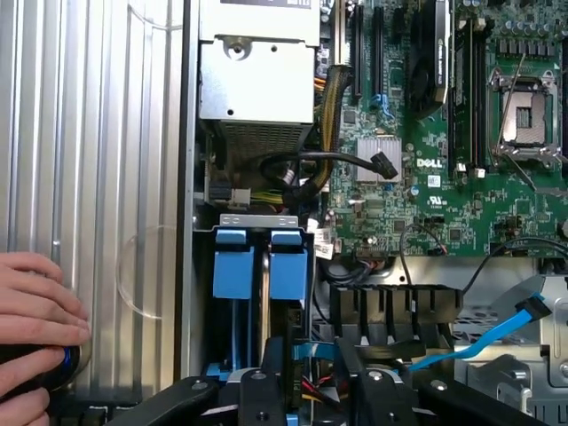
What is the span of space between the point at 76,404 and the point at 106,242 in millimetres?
153

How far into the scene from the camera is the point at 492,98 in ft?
1.16

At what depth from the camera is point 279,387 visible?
92 mm

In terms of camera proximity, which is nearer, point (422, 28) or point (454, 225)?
point (422, 28)

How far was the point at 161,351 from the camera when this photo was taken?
34.9 cm

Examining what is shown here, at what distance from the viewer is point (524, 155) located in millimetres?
348

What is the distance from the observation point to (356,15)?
33.8 cm

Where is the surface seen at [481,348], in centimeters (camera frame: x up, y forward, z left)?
(-8.5, 22.4, -12.8)

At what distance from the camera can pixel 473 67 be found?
1.123 feet

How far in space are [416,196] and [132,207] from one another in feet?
0.93

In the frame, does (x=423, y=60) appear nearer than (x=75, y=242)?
Yes

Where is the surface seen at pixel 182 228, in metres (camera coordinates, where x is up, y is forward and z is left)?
(-0.006, 0.181, 0.052)

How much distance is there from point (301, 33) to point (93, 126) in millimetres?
257

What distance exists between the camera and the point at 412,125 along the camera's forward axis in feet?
1.14

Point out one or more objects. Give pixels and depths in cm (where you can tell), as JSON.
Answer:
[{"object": "disk", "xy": [287, 275], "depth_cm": 19.9}, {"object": "blue cable", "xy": [504, 328]}]

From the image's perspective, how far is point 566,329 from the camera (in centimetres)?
26.8

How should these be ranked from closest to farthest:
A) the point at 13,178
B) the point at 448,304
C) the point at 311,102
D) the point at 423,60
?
the point at 311,102
the point at 448,304
the point at 423,60
the point at 13,178

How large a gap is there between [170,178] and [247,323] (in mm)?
191
